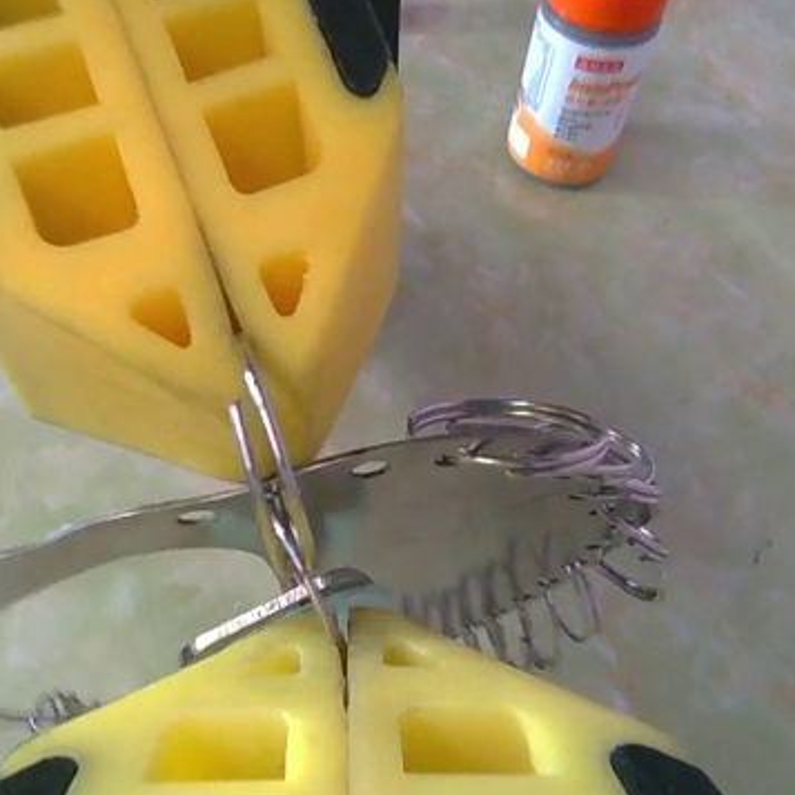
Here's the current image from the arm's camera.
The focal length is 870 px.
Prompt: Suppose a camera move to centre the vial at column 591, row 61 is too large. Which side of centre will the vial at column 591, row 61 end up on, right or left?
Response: left

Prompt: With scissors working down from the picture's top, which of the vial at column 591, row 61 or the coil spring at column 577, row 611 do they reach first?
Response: the vial

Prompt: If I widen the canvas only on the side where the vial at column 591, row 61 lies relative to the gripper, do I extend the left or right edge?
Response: right

